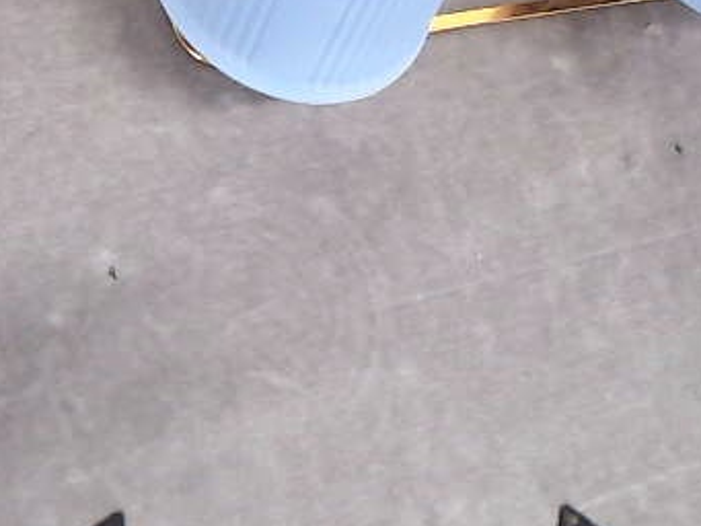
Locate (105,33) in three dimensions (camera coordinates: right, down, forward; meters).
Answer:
(-0.077, -0.072, 0.299)

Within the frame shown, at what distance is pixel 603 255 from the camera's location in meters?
0.339

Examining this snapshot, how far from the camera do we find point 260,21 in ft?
0.796

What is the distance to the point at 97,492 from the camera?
258mm

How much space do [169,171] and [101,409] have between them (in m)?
0.077

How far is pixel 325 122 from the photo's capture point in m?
0.317

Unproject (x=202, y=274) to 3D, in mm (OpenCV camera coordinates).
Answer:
(-45, 4, 286)

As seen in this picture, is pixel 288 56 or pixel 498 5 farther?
pixel 498 5

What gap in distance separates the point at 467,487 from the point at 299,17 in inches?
6.07

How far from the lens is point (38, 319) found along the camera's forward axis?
0.873ft

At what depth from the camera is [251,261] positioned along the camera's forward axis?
29.3cm

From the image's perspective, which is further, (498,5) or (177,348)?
(498,5)

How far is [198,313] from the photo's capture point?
282mm

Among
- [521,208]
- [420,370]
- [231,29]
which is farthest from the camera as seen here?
[521,208]

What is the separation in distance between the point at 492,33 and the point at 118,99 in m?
0.141

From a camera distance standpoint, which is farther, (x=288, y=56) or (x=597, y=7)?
(x=597, y=7)

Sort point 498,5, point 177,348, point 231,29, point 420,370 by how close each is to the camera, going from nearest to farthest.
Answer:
point 231,29 < point 177,348 < point 420,370 < point 498,5

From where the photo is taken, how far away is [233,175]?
0.983 ft

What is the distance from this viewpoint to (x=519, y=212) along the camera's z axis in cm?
33.2

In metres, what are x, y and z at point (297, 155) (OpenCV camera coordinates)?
(-0.018, -0.035, 0.309)

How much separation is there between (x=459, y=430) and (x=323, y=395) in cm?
4.7

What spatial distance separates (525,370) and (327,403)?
72 mm

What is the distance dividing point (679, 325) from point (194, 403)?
181mm
